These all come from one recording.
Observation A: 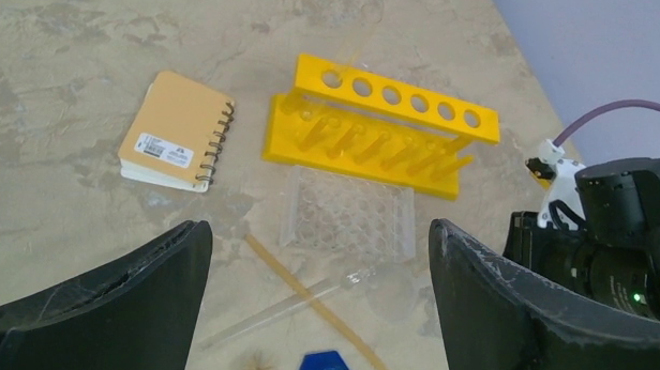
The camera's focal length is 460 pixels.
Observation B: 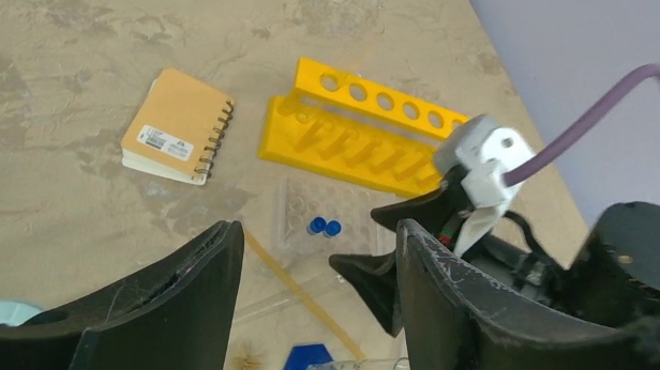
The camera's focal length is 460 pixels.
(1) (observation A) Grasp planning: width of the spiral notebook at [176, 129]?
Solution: 8.3 centimeters
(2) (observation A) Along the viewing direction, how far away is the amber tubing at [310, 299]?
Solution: Approximately 44.1 centimeters.
